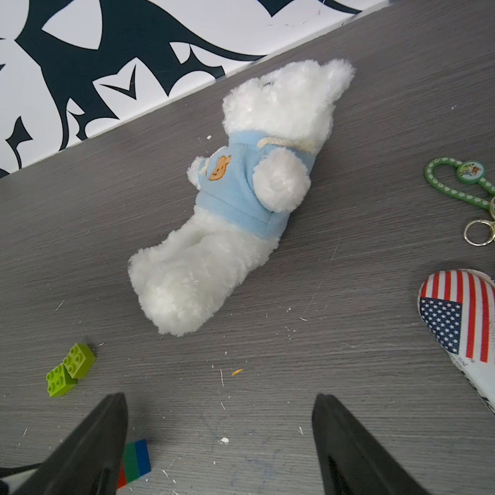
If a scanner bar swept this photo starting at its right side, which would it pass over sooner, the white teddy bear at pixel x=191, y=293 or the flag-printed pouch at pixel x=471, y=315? the flag-printed pouch
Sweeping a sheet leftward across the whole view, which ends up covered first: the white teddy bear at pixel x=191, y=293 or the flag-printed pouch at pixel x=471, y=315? the flag-printed pouch
